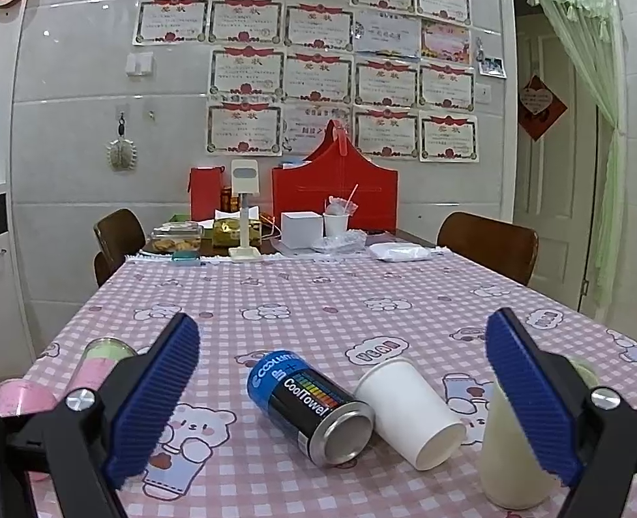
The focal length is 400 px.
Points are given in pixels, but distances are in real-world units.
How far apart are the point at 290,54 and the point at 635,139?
1.947 metres

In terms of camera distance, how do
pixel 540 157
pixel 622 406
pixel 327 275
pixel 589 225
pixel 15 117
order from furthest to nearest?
pixel 540 157 > pixel 589 225 > pixel 15 117 > pixel 327 275 > pixel 622 406

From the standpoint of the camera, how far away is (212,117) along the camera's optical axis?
4.379ft

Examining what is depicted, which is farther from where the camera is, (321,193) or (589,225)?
(589,225)

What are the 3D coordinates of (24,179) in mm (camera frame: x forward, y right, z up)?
(1232, -1147, 264)

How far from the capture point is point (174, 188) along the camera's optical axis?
4.496 feet

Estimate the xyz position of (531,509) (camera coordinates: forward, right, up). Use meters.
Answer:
(0.231, 0.155, -0.198)

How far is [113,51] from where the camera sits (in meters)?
1.193

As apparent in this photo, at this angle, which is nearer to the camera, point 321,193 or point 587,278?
point 321,193

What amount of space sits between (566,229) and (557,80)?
92.9cm

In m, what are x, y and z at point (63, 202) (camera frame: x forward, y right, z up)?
(1.292, -0.968, 0.181)

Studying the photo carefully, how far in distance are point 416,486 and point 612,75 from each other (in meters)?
2.357

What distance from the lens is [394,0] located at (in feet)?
4.413

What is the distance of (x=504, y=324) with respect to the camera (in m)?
0.102

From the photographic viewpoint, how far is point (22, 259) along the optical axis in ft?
4.280

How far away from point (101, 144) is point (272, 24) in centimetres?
77.0

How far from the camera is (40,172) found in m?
1.243

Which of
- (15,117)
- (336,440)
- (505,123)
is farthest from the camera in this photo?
(505,123)

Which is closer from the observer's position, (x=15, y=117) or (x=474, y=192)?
(x=15, y=117)

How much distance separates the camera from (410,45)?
1.403 m

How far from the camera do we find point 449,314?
63.3cm

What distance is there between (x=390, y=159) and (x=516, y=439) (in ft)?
4.551

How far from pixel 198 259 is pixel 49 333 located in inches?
41.81
